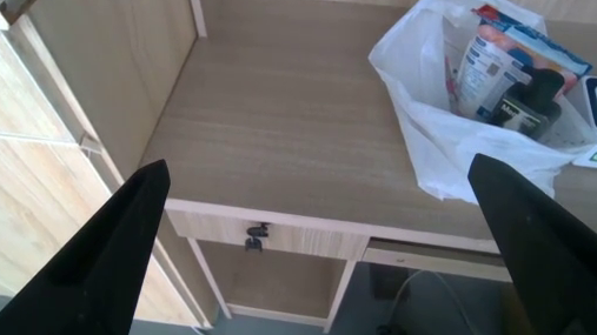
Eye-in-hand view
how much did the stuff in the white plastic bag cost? can't tell from the photo
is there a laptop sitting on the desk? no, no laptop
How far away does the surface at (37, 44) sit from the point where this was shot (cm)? Roughly 30.8 centimeters from the viewpoint.
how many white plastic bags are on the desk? one
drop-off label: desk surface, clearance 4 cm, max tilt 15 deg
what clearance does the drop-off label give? The label gives a clearance of 4 cm.
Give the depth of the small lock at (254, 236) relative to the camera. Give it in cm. Close to 51.5 centimeters.
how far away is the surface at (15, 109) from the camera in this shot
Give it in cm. The surface at (15, 109) sits about 35.0 centimeters away.
